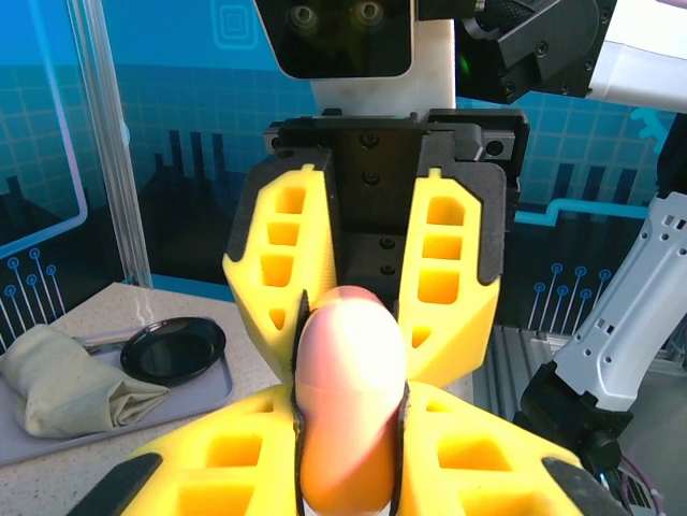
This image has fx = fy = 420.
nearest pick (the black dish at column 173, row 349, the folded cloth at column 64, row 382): The folded cloth
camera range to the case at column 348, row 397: 7.1 cm
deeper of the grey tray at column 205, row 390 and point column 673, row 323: The grey tray at column 205, row 390
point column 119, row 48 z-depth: 71.2 cm
